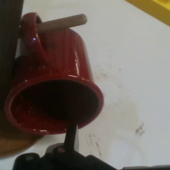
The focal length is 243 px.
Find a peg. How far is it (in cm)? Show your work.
Location: (63, 22)
Edge pixels: (37, 29), (86, 18)
Size in the image = √((86 − 37)² + (29 − 18)²) = 50 px
Actual size ≈ 4.6 cm
Distance = focal length × actual size ÷ size in the image = 243 × 4.6 ÷ 50 = 22.4 cm
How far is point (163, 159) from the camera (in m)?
0.362
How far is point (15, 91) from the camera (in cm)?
22.2
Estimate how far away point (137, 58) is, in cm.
48.0
